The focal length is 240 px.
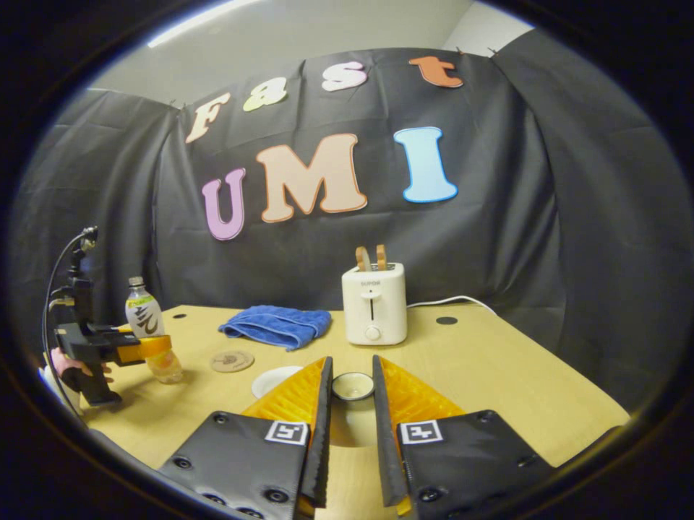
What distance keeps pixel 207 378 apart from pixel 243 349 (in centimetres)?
14.8

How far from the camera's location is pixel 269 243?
83.5 centimetres

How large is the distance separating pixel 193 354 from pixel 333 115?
1009 mm

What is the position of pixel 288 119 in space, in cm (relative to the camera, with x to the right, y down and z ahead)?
(-24.7, -66.9, 79.4)

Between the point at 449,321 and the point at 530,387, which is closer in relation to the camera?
the point at 530,387

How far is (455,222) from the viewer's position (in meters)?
0.642

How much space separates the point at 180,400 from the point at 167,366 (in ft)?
0.235

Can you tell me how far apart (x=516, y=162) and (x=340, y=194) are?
0.609 meters

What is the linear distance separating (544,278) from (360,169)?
2.407 feet

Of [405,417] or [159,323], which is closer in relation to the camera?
[405,417]

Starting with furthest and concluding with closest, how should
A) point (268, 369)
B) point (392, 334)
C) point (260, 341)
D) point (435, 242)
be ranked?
1. point (435, 242)
2. point (260, 341)
3. point (392, 334)
4. point (268, 369)

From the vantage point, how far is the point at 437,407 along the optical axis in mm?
78

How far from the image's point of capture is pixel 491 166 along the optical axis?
1.841ft

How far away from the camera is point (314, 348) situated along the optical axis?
1.573 feet

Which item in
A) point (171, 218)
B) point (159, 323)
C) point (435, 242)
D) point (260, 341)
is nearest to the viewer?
point (159, 323)

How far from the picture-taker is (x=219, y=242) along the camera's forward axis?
0.867m

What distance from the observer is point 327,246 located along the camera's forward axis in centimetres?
80.2

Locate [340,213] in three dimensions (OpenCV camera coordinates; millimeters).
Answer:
(-24, -180, 781)

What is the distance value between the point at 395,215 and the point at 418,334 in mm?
431

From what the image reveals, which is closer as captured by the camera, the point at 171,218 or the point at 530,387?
the point at 530,387

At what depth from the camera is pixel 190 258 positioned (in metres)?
0.884

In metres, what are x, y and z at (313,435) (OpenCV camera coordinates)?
(-0.013, 0.073, 0.062)

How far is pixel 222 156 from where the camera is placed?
2.760ft
